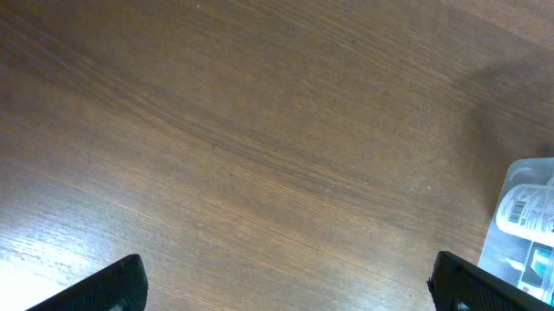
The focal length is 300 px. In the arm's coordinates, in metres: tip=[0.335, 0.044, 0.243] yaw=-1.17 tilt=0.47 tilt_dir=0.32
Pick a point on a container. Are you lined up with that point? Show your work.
Container: at (531, 256)
Spot straight below the gripper: (281, 196)
Offset right in the image ≈ 0.299 m
Offset up in the image ≈ -0.070 m
Image right, in the arm's axes = (cos(yaw), sin(yaw)) = (cos(-1.17), sin(-1.17)) = (0.390, -0.921)
Image up, in the arm's axes = (-sin(yaw), cos(yaw)) = (0.921, 0.390)
Move = offset right × image right + offset up × image up = 0.299 × (0.390, -0.921) + (-0.070) × (0.921, 0.390) = (0.052, -0.303) m
Goal = tip + move = (0.335, 0.044) + (0.052, -0.303) = (0.387, -0.259) m
Distance to move = √(0.052² + (-0.303)²) = 0.307 m
Lined up (within 0.02 m)? 0.307 ≥ 0.02, so no
